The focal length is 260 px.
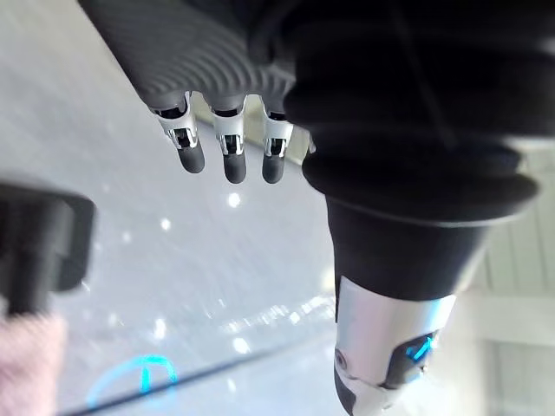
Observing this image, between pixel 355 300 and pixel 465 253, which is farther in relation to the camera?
pixel 355 300

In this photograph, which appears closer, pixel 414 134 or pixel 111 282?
pixel 414 134

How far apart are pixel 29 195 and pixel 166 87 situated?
0.096 m

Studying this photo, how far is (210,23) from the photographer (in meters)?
0.060

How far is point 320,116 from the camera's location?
60 mm

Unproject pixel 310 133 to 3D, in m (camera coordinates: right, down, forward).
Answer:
(0.007, -0.021, 0.066)

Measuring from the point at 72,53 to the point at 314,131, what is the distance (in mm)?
152

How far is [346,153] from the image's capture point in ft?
0.205

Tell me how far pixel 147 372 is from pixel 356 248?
15.1cm

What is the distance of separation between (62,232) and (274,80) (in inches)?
4.60

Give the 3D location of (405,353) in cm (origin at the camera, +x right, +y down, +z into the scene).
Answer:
(3.9, 4.4, 8.4)

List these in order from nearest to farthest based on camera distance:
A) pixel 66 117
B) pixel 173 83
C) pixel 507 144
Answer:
pixel 507 144 → pixel 173 83 → pixel 66 117

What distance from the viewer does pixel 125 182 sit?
0.494 ft

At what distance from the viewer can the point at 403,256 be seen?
0.062m

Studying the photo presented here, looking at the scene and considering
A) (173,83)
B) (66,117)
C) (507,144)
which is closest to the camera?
(507,144)

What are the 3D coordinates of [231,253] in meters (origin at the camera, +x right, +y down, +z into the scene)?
(-0.039, 0.028, 0.196)

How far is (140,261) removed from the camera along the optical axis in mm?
153

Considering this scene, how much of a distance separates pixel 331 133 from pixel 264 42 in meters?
0.027

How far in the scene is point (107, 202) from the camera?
0.144m

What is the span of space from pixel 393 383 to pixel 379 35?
0.343 ft

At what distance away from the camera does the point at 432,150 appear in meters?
0.055

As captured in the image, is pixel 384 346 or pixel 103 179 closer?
pixel 384 346

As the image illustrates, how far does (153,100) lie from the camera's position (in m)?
0.088
